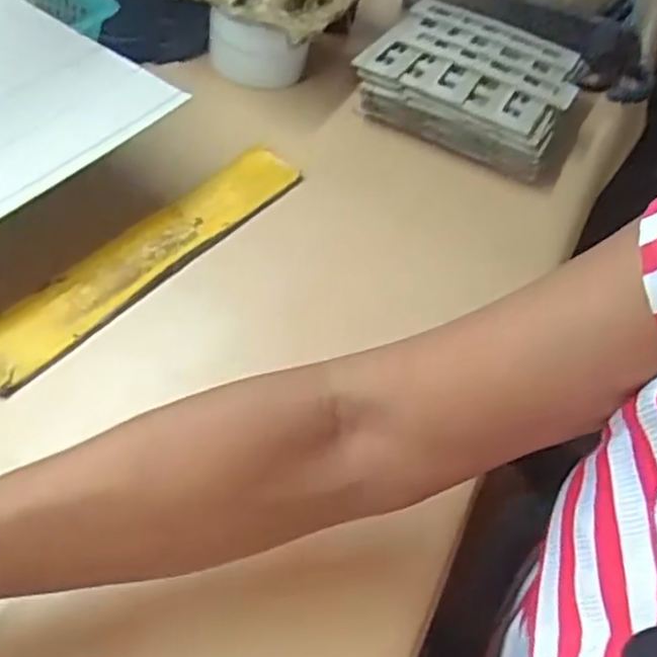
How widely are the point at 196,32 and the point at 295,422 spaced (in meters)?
0.442

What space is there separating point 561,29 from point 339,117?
248mm

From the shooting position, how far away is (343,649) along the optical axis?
1.202 feet

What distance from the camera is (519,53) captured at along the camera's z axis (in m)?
0.658

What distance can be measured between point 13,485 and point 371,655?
0.610 feet

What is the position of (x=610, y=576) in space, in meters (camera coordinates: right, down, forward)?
(0.104, 0.091, 0.277)

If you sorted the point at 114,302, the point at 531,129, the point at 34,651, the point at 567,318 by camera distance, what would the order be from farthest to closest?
the point at 531,129
the point at 114,302
the point at 34,651
the point at 567,318

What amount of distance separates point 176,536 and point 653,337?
197 millimetres

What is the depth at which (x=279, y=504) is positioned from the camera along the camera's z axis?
31.7cm

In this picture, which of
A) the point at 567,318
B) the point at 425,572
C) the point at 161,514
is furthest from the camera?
the point at 425,572

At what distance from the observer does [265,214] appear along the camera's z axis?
544 mm

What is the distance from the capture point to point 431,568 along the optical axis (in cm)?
37.9

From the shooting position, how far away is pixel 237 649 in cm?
36.3

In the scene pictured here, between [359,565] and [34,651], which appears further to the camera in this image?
[359,565]

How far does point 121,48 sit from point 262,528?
19.33 inches

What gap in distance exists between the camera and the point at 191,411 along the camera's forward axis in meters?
0.315

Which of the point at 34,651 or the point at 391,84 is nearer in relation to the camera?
the point at 34,651

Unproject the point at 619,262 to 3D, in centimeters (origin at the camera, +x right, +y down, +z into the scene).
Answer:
(10.4, -2.4, 26.7)

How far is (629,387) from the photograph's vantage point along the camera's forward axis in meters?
0.271

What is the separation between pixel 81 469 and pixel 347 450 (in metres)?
0.106

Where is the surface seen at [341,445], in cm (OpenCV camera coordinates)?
(0.6, 4.9, 31.7)

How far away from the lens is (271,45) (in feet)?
1.967

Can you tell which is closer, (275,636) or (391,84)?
(275,636)
